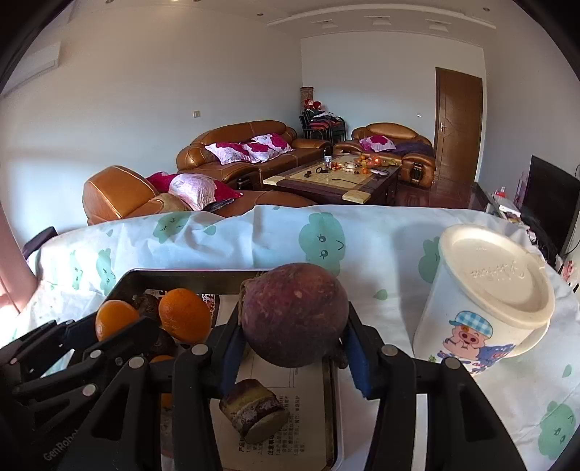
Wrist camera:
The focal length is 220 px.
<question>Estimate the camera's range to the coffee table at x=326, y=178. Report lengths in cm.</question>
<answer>156.8 cm</answer>
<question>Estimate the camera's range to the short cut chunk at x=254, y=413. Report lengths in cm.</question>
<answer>9.5 cm</answer>
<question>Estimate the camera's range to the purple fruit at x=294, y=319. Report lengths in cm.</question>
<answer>8.0 cm</answer>
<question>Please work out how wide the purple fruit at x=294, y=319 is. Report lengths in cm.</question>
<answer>4.6 cm</answer>
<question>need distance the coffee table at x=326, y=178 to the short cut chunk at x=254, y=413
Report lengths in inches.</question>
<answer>63.8 in</answer>
